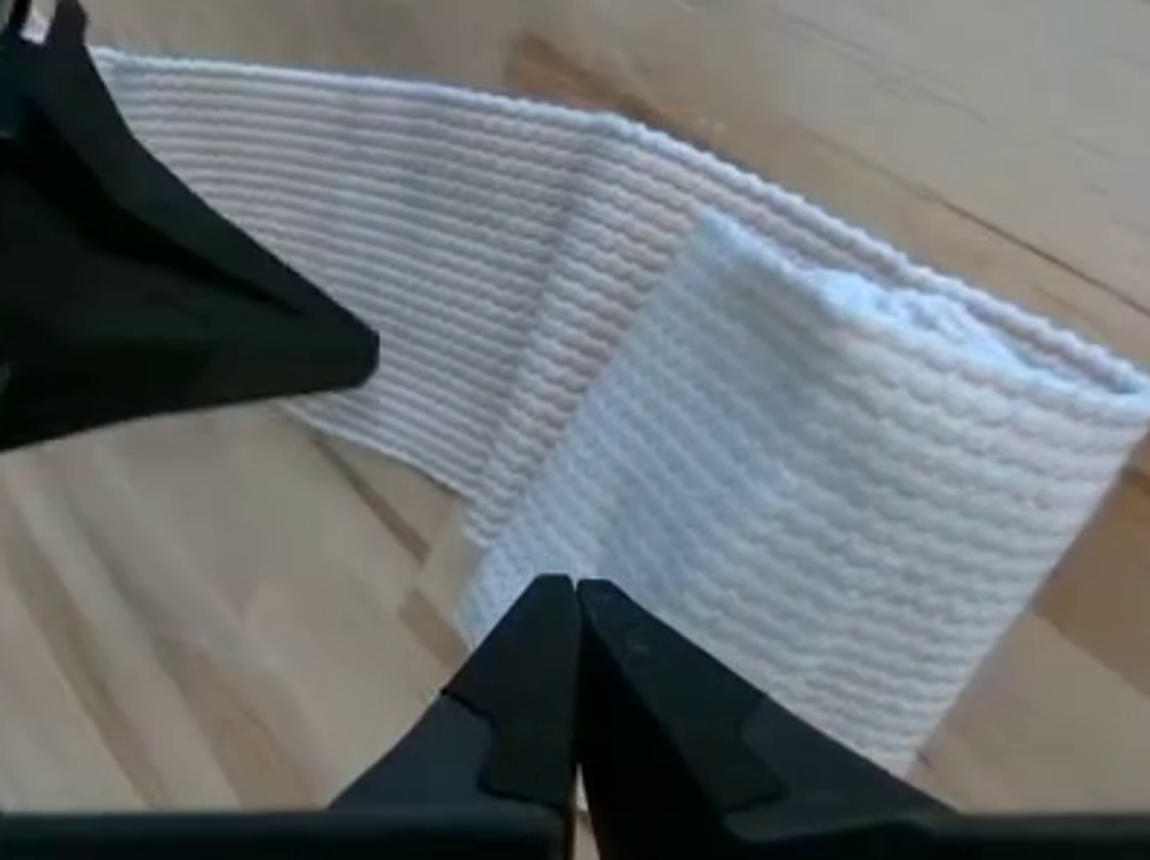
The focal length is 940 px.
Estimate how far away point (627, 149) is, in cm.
15.1
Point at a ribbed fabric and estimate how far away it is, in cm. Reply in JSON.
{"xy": [740, 421], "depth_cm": 12.6}
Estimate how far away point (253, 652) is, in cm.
24.5
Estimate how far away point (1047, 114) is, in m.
0.118
